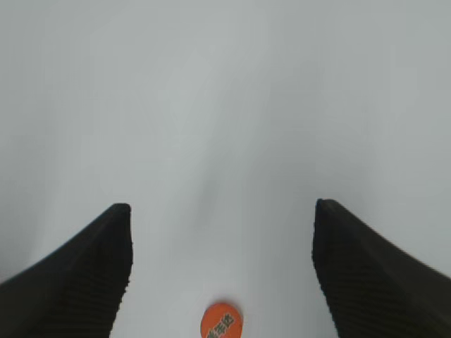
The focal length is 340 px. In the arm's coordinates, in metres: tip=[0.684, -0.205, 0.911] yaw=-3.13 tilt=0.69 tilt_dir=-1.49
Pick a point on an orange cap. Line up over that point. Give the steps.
Orange cap: pixel (221, 320)
Spot straight below the gripper: (230, 239)
Offset right in the image ≈ -0.008 m
Offset up in the image ≈ -0.053 m
Image right, in the arm's axes = (cos(yaw), sin(yaw)) = (cos(-3.13), sin(-3.13)) = (-1.000, -0.012)
Image up, in the arm's axes = (-sin(yaw), cos(yaw)) = (0.012, -1.000)
Move = offset right × image right + offset up × image up = -0.008 × (-1.000, -0.012) + (-0.053) × (0.012, -1.000) = (0.007, 0.053) m
Target = tip + move = (0.684, -0.205) + (0.007, 0.053) = (0.691, -0.152) m
Length of the move = √(0.007² + 0.053²) = 0.053 m
Already lined up (within 0.02 m)? 0.053 ≥ 0.02, so no
